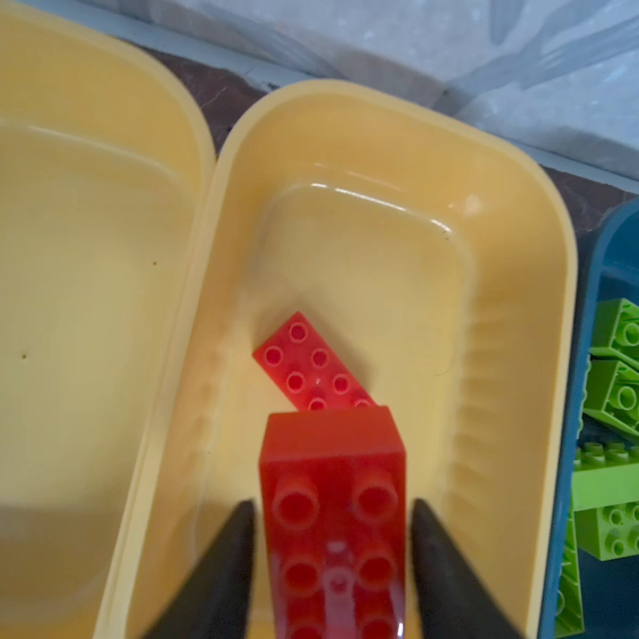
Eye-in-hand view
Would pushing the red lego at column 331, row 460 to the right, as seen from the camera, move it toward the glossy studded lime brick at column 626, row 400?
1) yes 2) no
1)
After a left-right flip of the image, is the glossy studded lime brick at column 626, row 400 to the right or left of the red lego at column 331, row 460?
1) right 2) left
2)
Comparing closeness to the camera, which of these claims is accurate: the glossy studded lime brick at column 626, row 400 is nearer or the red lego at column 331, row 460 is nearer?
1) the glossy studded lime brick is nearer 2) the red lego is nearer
2)
